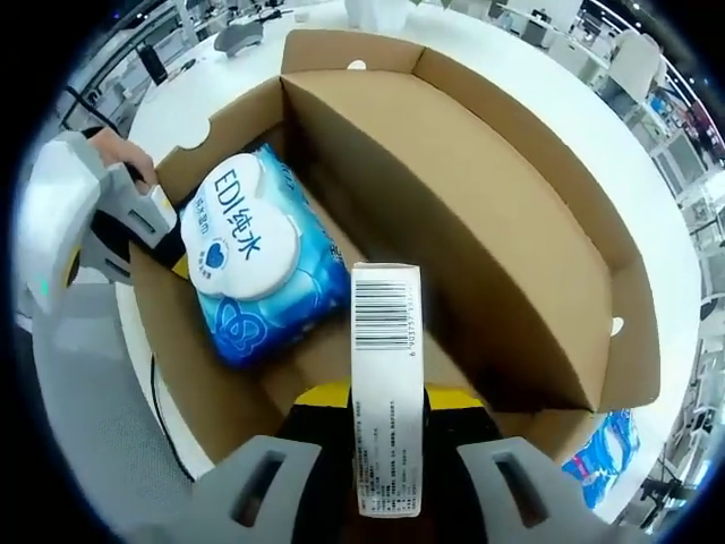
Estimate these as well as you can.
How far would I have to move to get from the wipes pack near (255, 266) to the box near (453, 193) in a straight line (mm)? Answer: Straight line: 100 millimetres.
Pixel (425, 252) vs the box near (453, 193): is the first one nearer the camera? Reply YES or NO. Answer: NO
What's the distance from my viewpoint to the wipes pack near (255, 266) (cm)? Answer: 11.0 centimetres or so.
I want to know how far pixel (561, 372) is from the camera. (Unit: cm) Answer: About 8.1 centimetres from the camera.
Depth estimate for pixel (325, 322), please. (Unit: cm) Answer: I'd estimate 16.0 centimetres.
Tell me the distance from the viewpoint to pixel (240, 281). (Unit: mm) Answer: It's 108 millimetres away.
